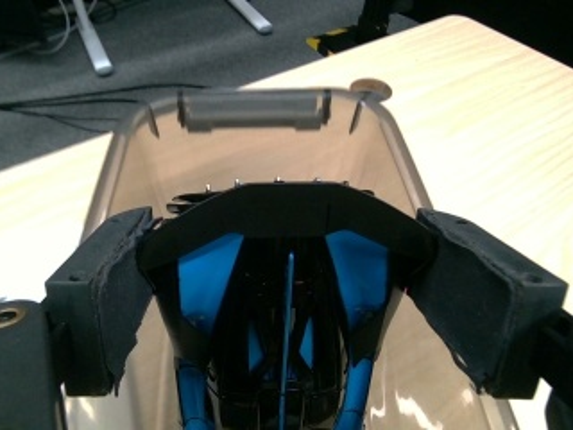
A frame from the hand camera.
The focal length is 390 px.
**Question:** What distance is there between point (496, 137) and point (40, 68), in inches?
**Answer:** Roughly 68 inches

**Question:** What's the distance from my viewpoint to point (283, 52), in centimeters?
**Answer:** Roughly 167 centimeters

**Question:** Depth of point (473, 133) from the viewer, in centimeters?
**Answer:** Roughly 43 centimeters

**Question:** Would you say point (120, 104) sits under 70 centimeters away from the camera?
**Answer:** No

